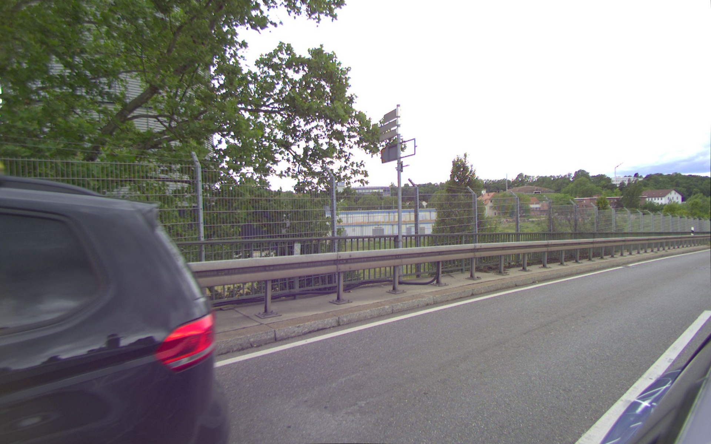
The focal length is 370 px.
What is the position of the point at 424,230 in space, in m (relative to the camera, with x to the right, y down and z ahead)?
(1.77, 0.29, 8.87)

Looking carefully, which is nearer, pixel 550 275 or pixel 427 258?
pixel 427 258

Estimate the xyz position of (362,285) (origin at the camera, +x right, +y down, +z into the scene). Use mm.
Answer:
(932, 5319, 30032)

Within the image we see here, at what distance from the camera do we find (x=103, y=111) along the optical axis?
716cm

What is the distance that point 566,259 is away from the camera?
1267 cm

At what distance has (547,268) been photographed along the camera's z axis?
1048 centimetres

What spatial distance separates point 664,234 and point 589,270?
13.0 meters

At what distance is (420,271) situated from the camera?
328 inches

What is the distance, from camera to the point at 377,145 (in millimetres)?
11307

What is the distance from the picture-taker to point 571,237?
45.2ft

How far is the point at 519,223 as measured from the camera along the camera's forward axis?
1192 centimetres

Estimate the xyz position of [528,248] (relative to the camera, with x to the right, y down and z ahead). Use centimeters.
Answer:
(485, 82, 1002)

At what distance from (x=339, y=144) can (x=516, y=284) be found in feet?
20.5

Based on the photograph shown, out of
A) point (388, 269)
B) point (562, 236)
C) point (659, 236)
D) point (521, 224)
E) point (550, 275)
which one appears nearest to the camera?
point (388, 269)

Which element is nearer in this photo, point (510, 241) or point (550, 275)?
point (550, 275)

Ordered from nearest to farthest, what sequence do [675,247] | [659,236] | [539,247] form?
[539,247], [659,236], [675,247]

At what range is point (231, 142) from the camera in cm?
730

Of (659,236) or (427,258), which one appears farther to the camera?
(659,236)

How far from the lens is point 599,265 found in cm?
1220

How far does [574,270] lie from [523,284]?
336cm

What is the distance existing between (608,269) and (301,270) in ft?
36.9

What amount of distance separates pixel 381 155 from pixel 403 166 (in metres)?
0.78

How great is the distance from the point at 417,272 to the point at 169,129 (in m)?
7.51
